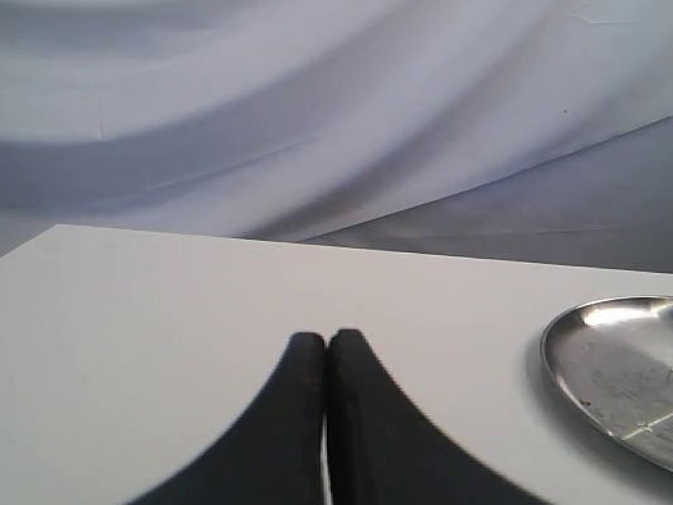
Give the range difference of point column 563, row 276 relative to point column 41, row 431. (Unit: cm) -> Around 20.8 cm.
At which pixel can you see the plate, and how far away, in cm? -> column 651, row 383, 46.7 cm
